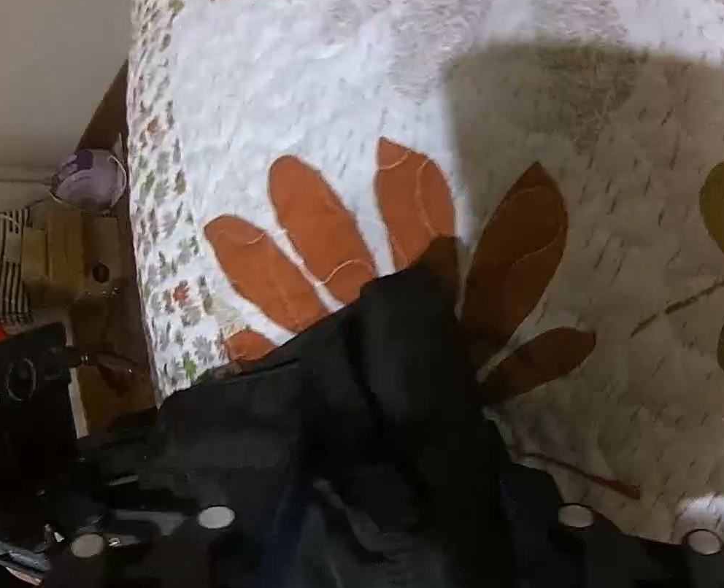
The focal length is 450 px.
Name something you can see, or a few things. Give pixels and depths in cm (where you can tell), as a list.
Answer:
- bedspread (614, 38): 9.3 cm
- pants (381, 417)

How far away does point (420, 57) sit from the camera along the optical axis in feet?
0.419

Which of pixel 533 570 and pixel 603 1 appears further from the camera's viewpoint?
pixel 603 1

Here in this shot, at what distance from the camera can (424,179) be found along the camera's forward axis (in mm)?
130

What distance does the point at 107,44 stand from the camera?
104.0cm

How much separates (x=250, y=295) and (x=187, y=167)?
0.258ft

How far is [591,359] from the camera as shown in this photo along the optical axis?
0.102 metres

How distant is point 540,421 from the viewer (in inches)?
4.37

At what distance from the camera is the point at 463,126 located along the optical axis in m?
0.122

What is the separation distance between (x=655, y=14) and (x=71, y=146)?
1829mm

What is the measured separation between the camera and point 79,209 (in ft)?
4.558

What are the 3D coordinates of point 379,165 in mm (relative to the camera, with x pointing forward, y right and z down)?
(139, 5, -41)

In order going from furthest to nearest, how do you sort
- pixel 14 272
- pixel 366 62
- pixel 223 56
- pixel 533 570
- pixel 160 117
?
pixel 14 272, pixel 160 117, pixel 223 56, pixel 366 62, pixel 533 570

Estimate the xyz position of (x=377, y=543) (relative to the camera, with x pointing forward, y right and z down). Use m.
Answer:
(0.100, 0.003, 0.062)

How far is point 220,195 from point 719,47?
19.2cm

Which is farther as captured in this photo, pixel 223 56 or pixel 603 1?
pixel 223 56

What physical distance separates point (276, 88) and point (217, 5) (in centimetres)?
8.4

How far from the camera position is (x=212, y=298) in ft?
0.645
